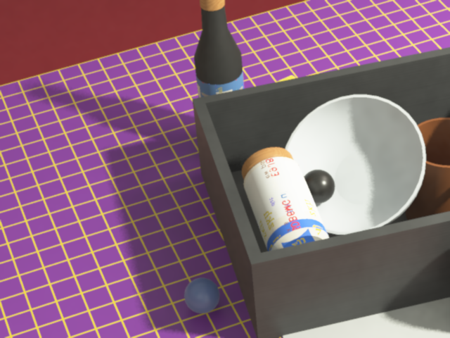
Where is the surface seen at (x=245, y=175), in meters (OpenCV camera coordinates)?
(0.022, 0.007, 1.288)

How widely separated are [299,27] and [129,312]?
606 mm

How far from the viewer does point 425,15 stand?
172.9 centimetres

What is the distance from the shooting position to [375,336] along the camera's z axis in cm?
125.2

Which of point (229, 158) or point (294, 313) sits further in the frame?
point (229, 158)

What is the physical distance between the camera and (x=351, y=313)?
4.155ft

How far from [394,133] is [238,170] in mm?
237

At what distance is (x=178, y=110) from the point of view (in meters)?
1.596

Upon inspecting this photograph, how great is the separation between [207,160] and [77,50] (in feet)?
5.145

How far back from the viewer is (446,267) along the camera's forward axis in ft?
4.118

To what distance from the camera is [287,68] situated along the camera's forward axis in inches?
65.06

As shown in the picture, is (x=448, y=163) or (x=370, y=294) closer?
(x=370, y=294)

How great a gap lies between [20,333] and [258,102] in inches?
15.75

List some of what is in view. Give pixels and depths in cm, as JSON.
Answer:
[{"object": "bowl", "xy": [361, 160], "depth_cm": 134.7}, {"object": "ball", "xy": [202, 295], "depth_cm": 127.5}]

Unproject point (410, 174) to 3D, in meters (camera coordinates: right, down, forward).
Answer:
(0.210, 0.006, 1.308)

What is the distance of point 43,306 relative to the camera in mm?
1329

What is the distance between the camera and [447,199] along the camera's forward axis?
1.321m

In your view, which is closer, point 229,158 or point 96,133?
point 229,158
